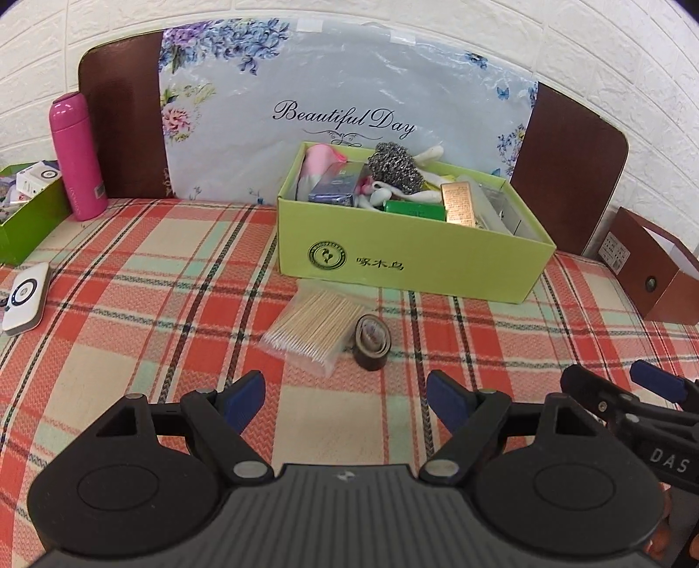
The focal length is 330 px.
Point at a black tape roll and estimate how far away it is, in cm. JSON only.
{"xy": [372, 336], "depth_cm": 26.6}
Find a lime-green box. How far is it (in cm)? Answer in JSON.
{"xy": [336, 243], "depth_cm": 29.4}
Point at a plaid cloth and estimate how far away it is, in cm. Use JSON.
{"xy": [164, 294], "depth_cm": 28.5}
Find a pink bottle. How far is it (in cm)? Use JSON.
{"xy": [86, 188], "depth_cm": 34.5}
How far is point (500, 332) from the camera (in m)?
0.313
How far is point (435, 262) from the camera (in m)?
0.306
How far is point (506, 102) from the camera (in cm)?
32.3
